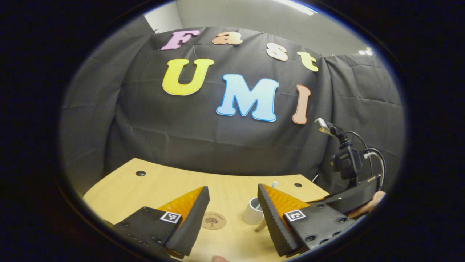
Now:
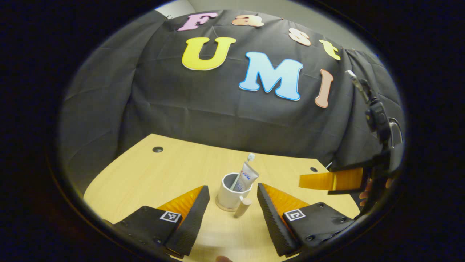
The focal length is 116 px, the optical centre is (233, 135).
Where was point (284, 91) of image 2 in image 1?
[260, 113]
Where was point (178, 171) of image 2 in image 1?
[160, 195]
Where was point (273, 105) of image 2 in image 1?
[250, 128]
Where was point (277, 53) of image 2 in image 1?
[253, 72]
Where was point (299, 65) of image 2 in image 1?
[275, 84]
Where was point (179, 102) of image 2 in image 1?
[159, 128]
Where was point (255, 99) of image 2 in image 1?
[232, 124]
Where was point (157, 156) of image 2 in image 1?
[141, 180]
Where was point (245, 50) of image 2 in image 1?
[223, 72]
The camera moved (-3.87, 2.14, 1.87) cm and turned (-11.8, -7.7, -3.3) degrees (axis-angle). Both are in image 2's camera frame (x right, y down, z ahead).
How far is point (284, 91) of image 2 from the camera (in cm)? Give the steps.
Same point in image 1: (260, 113)
Lens distortion: too large to triangulate
Depth ≈ 69.2 cm
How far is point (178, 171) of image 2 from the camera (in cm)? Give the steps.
Same point in image 1: (160, 195)
Lens distortion: too large to triangulate
Depth ≈ 45.4 cm
